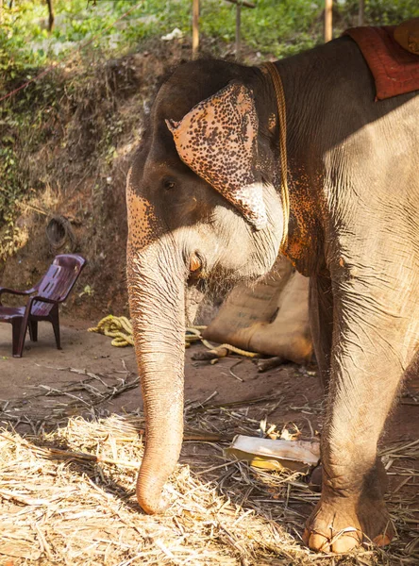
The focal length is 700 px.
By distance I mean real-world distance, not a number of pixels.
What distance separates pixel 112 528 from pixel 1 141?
841 centimetres

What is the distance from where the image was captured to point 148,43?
9.20 meters

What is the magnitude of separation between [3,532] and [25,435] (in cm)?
122

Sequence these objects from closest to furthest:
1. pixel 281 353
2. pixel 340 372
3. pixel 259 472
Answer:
pixel 340 372, pixel 259 472, pixel 281 353

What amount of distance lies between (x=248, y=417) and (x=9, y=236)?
20.1 feet

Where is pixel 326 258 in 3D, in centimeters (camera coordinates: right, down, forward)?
(45, -10, 268)

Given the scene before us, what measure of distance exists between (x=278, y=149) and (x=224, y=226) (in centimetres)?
37

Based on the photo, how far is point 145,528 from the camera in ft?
8.96

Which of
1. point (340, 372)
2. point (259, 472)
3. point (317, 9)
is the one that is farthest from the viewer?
point (317, 9)

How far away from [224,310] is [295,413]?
2110mm

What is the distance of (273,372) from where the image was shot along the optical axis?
542cm

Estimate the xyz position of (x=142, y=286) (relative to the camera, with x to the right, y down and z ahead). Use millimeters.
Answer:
(-252, 12, 2600)

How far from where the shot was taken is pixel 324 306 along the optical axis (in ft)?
10.4

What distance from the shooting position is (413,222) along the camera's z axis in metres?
2.45

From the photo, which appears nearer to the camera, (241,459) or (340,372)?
(340,372)

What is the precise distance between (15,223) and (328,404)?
25.3ft

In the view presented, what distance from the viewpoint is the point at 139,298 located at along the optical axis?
2602 millimetres

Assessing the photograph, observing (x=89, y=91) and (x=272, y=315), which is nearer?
(x=272, y=315)

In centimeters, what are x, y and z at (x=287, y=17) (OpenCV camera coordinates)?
(103, -352, 921)

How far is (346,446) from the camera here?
2494 millimetres

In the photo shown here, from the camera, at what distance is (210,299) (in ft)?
9.72

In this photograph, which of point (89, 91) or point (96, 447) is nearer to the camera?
point (96, 447)

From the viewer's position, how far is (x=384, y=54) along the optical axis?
251 centimetres
